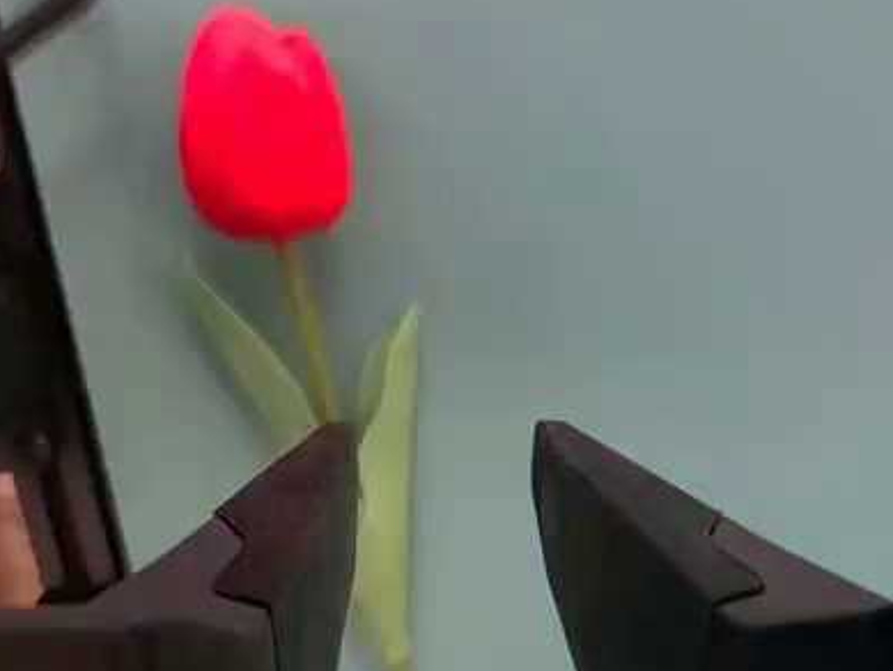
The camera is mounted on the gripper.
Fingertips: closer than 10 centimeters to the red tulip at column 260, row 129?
Yes
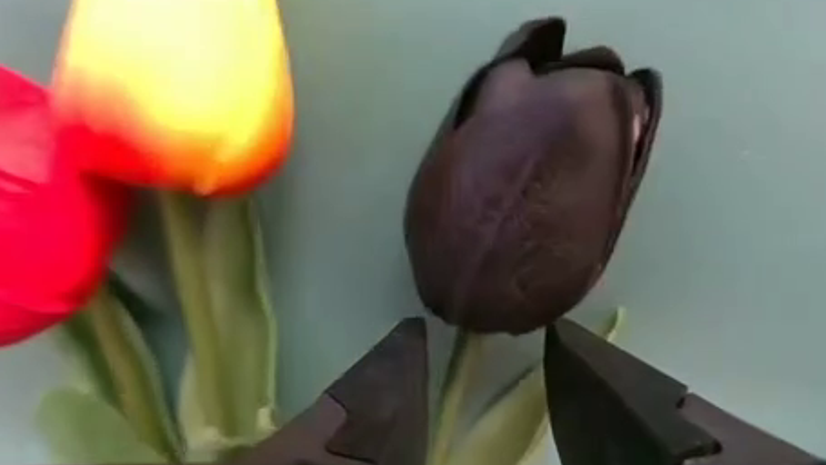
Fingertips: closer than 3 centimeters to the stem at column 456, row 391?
Yes
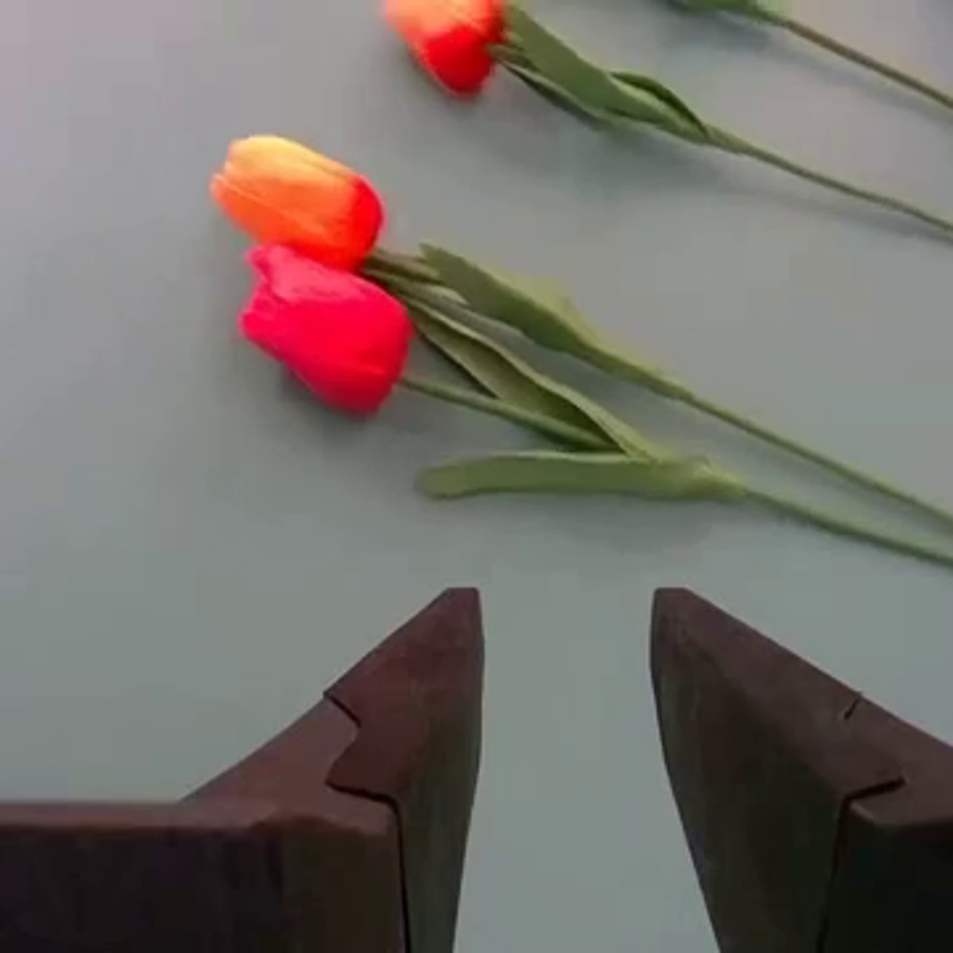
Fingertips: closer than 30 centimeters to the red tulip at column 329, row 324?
Yes
